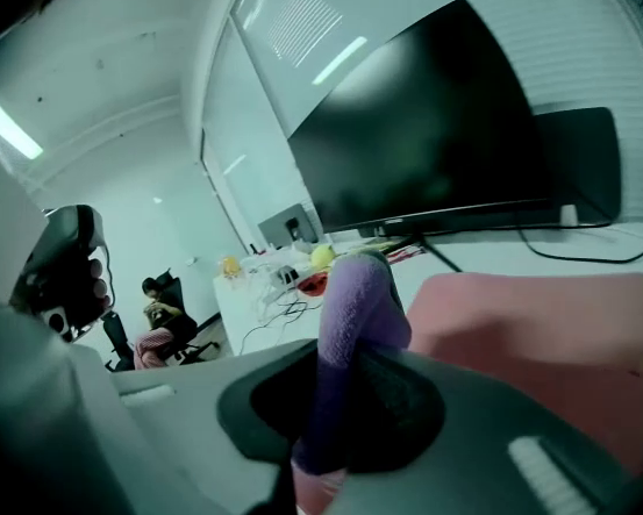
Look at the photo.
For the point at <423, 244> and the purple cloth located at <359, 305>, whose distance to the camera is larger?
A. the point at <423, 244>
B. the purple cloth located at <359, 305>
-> A. the point at <423, 244>
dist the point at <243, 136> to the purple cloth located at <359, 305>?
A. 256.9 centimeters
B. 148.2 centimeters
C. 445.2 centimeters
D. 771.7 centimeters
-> B. 148.2 centimeters
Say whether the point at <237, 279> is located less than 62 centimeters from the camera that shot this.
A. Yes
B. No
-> B. No
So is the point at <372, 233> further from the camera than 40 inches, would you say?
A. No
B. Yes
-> A. No
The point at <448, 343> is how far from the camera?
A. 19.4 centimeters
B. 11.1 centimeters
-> A. 19.4 centimeters
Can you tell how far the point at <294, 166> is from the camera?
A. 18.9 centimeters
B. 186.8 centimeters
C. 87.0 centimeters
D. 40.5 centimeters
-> C. 87.0 centimeters
